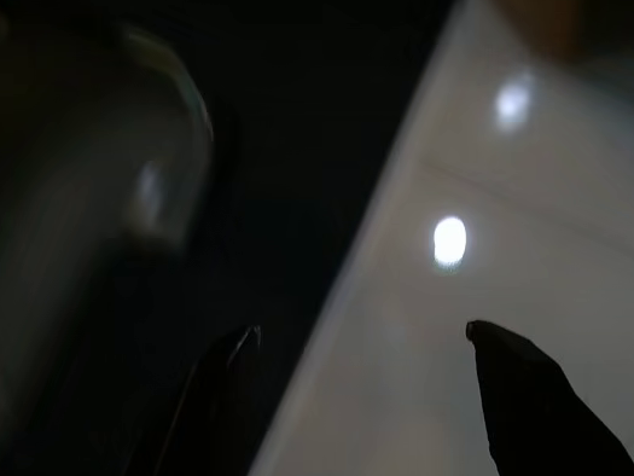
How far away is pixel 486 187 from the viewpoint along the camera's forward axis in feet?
2.174

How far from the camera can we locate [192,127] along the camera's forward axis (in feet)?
0.779

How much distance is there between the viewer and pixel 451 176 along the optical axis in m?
0.650

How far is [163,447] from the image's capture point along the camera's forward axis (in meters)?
0.069

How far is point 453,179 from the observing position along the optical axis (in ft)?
2.136

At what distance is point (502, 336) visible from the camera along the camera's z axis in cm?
9.8
